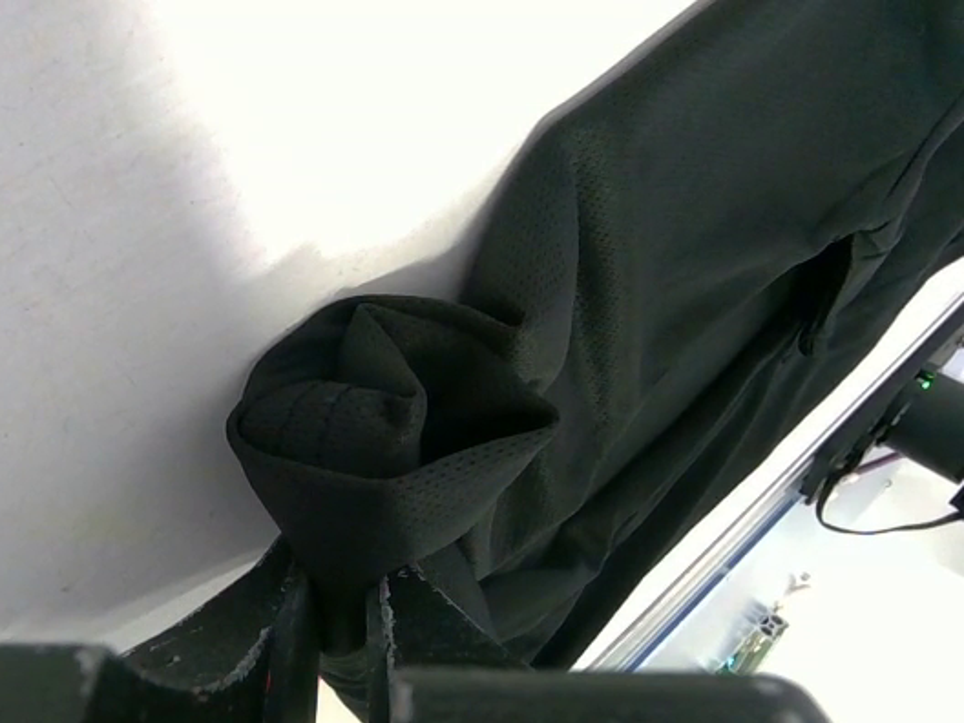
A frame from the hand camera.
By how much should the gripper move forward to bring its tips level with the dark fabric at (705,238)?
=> 78 mm
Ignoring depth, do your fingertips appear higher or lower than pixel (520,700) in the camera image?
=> higher
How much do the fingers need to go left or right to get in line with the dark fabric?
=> 90 mm to the right
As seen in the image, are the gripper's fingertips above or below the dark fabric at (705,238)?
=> below
